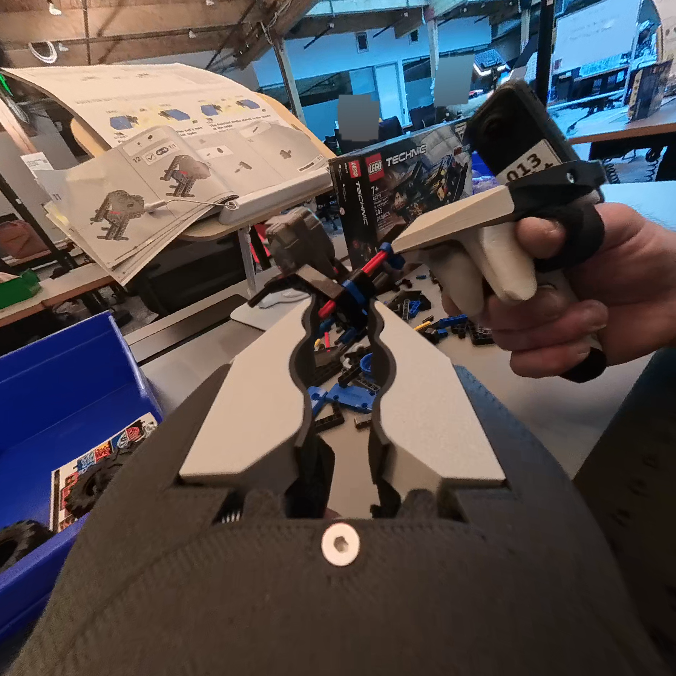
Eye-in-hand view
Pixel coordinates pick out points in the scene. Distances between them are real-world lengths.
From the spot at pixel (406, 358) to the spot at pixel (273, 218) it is 11.0cm.
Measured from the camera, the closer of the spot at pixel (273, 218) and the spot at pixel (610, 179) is the spot at pixel (273, 218).
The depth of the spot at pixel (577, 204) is 16.0cm.
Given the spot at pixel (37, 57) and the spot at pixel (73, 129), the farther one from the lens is the spot at pixel (37, 57).
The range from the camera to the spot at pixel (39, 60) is 465.6cm.
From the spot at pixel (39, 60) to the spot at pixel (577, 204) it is 770.5cm.
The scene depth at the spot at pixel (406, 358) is 9.5cm.
